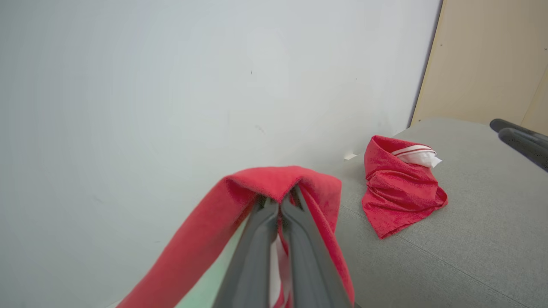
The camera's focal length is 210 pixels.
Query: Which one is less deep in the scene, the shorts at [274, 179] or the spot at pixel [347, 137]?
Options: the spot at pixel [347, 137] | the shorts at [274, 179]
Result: the shorts at [274, 179]
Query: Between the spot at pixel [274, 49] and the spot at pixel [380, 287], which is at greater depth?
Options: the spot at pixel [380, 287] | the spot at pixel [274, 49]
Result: the spot at pixel [274, 49]
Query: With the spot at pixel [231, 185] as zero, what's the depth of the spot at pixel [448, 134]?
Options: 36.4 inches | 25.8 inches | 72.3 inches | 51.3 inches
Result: 25.8 inches
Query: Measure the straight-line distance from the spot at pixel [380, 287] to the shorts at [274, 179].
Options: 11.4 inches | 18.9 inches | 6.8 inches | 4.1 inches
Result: 18.9 inches
